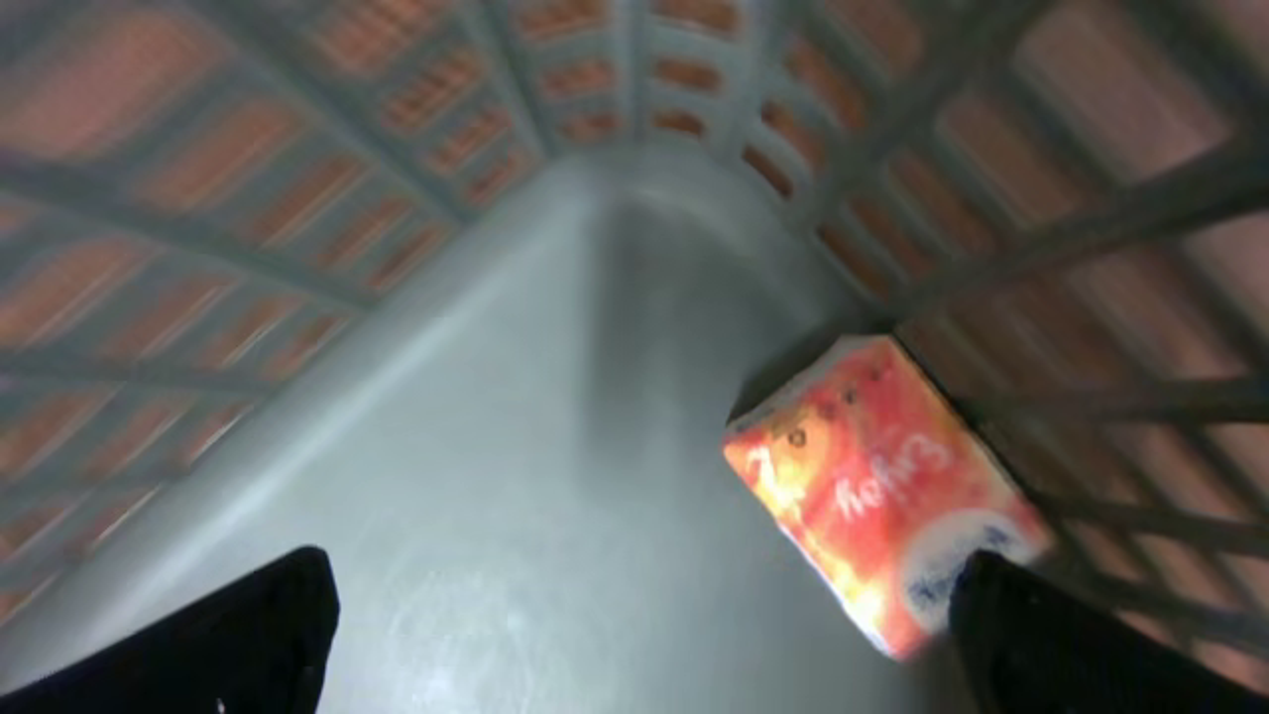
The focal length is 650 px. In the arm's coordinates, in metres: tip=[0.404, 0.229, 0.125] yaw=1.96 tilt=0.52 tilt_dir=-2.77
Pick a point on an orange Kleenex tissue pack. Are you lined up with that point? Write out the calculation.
Orange Kleenex tissue pack: pixel (879, 484)
Going straight down, the gripper lands at: (632, 490)
Gap right in the image ≈ 0.066 m
Gap up in the image ≈ 0.005 m
Image right, in the arm's axes = (cos(yaw), sin(yaw)) = (cos(1.96), sin(1.96)) = (-0.379, 0.925)
Image up, in the arm's axes = (-sin(yaw), cos(yaw)) = (-0.925, -0.379)
Move = gap right × image right + gap up × image up = 0.066 × (-0.379, 0.925) + 0.005 × (-0.925, -0.379) = (-0.030, 0.059) m
Target = tip + move = (0.404, 0.229) + (-0.030, 0.059) = (0.374, 0.288) m
Length of the move = √((-0.030)² + 0.059²) = 0.066 m
Lined up (within 0.02 m)? 0.066 ≥ 0.02, so no
